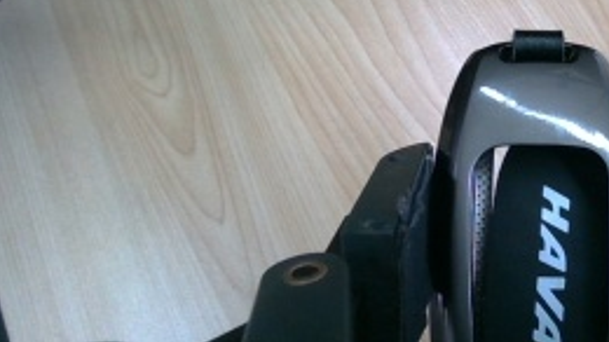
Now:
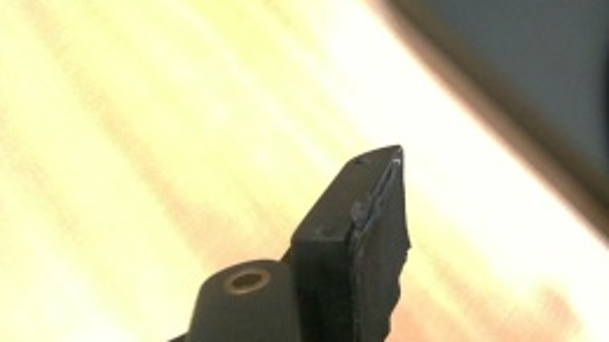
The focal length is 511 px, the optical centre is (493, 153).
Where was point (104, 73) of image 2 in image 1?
hidden
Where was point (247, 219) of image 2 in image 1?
out of view
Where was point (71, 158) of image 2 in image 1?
hidden
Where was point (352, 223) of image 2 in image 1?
on the gripper
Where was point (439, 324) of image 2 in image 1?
out of view
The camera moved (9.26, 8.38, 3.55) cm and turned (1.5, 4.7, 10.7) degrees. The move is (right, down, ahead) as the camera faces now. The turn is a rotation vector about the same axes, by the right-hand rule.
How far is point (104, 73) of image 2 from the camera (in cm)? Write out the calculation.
Same point in image 1: hidden, so can't triangulate
Depth ≈ 19.6 cm
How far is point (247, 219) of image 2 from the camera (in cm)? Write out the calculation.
Same point in image 1: out of view, so can't triangulate
Depth ≈ 17.7 cm
